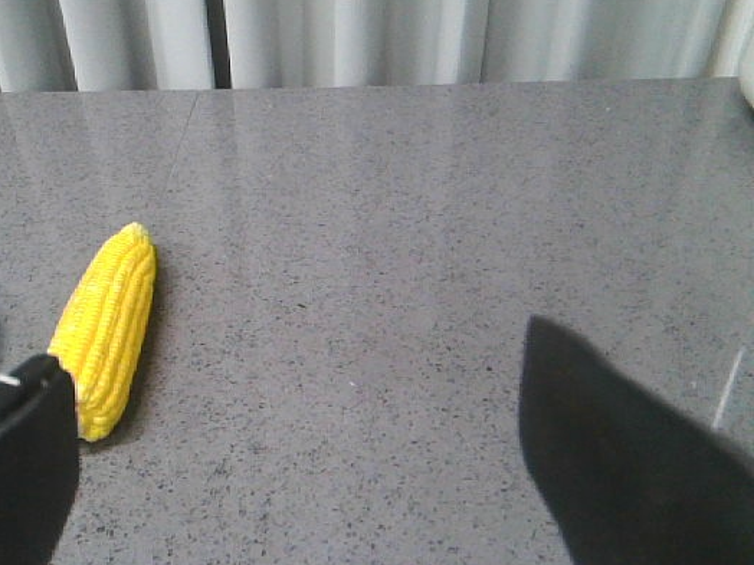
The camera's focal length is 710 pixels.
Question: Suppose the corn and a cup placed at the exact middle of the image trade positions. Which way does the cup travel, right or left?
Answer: left

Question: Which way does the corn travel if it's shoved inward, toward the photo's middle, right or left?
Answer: right

